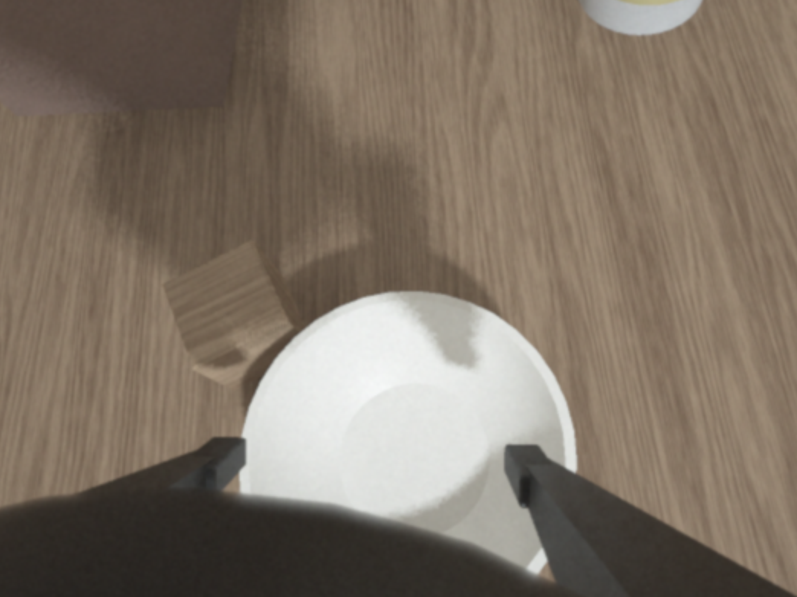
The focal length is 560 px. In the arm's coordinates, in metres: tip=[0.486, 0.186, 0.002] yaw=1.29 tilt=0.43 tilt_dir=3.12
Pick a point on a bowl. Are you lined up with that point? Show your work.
Bowl: at (409, 419)
Going straight down, the gripper lands at: (400, 468)
Offset right in the picture: about 0.003 m
Offset up in the picture: about 0.016 m
Picture right, in the arm's axes = (cos(yaw), sin(yaw)) = (cos(1.29), sin(1.29)) = (0.277, 0.961)
Picture up, in the arm's axes = (-sin(yaw), cos(yaw)) = (-0.961, 0.277)
Move = offset right * picture right + offset up * picture up = 0.003 * (0.277, 0.961) + 0.016 * (-0.961, 0.277) = (-0.015, 0.007) m
Goal = tip + move = (0.486, 0.186) + (-0.015, 0.007) = (0.471, 0.193) m
Length of the move = sqrt((-0.015)^2 + 0.007^2) = 0.017 m
Lined up (within 0.02 m)? 0.017 < 0.02, so yes
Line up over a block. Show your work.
Block: at (234, 315)
Going straight down, the gripper lands at: (400, 468)
Offset right in the picture: about -0.053 m
Offset up in the picture: about 0.045 m
Picture right, in the arm's axes = (cos(yaw), sin(yaw)) = (cos(1.29), sin(1.29)) = (0.277, 0.961)
Picture up, in the arm's axes = (-sin(yaw), cos(yaw)) = (-0.961, 0.277)
Move = offset right * picture right + offset up * picture up = -0.053 * (0.277, 0.961) + 0.045 * (-0.961, 0.277) = (-0.058, -0.038) m
Goal = tip + move = (0.486, 0.186) + (-0.058, -0.038) = (0.428, 0.148) m
Length of the move = sqrt((-0.058)^2 + (-0.038)^2) = 0.069 m
Lined up before the move (within 0.02 m)? 0.069 >= 0.02, so no
